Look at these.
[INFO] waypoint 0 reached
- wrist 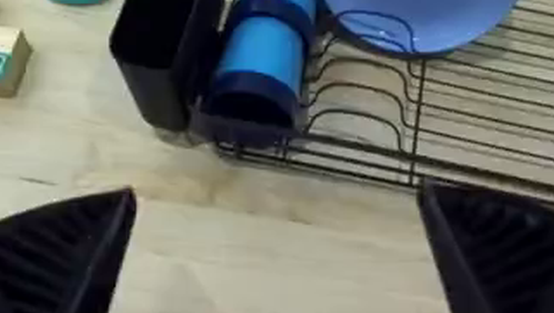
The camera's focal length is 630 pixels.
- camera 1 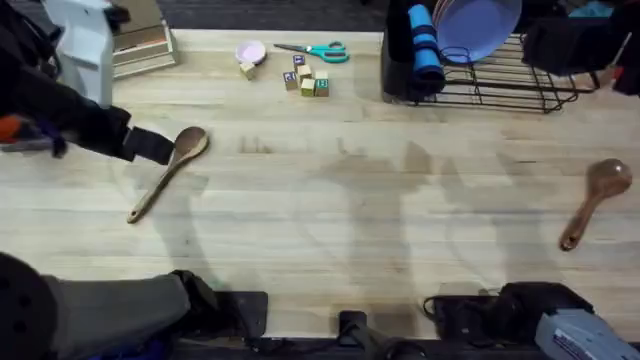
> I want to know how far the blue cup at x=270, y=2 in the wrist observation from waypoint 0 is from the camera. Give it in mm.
Around 523 millimetres.
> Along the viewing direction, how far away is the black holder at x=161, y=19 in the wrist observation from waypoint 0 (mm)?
It's roughly 515 millimetres from the lens.
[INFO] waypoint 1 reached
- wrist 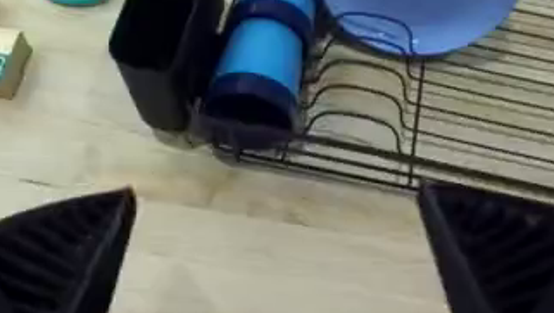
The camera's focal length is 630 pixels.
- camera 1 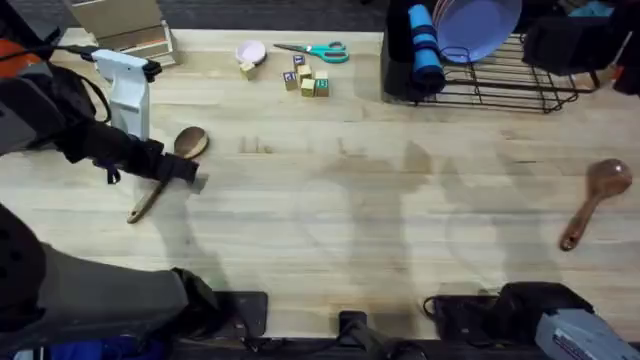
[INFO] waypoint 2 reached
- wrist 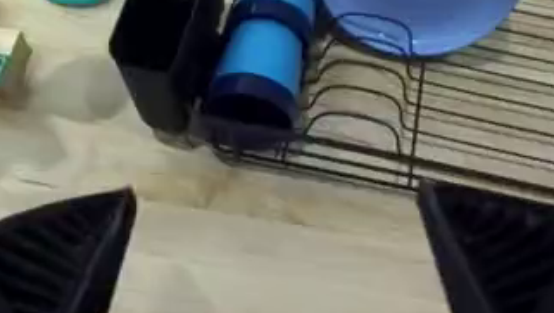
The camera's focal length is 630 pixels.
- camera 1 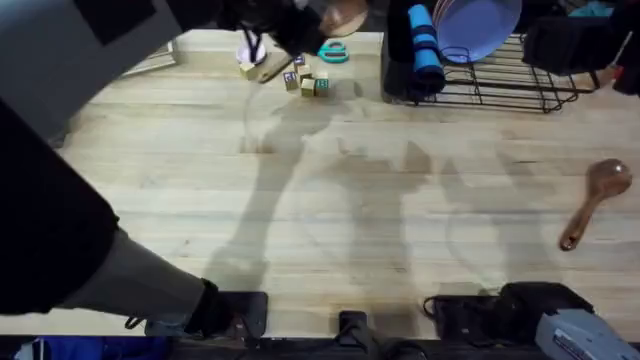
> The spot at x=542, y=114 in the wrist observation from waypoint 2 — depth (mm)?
Close to 594 millimetres.
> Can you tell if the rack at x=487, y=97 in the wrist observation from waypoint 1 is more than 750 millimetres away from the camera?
no
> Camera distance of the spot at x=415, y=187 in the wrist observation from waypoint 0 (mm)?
Somewhere near 551 millimetres.
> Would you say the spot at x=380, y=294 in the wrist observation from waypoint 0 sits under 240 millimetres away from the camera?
no
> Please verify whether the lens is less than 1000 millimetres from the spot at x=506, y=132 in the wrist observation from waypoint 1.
yes
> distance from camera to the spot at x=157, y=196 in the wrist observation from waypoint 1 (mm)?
Maybe 542 millimetres.
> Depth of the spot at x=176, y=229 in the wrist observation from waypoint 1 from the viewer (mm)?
About 529 millimetres.
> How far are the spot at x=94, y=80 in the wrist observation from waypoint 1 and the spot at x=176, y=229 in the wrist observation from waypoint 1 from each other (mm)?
It comes to 171 millimetres.
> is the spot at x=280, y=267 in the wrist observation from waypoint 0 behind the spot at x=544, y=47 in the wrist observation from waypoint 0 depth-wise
no
